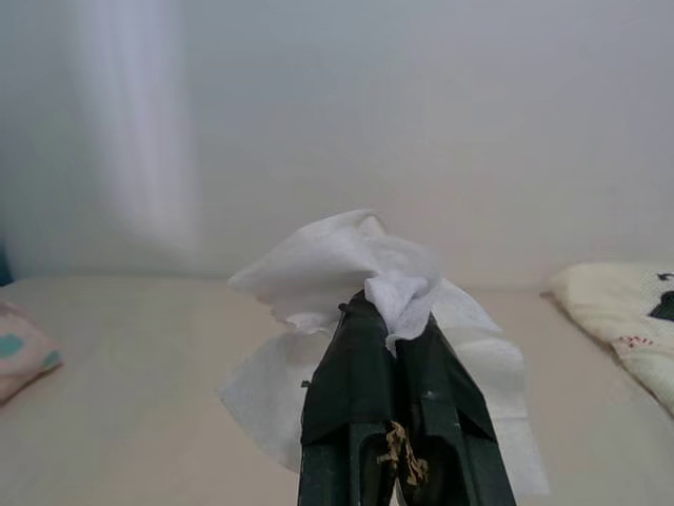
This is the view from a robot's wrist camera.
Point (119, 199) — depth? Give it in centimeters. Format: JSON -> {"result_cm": 93.4}
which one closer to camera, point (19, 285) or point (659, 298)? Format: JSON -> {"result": "point (659, 298)"}
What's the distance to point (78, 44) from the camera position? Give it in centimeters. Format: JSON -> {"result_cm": 83.6}
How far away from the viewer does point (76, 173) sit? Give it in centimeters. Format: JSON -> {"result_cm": 91.9}
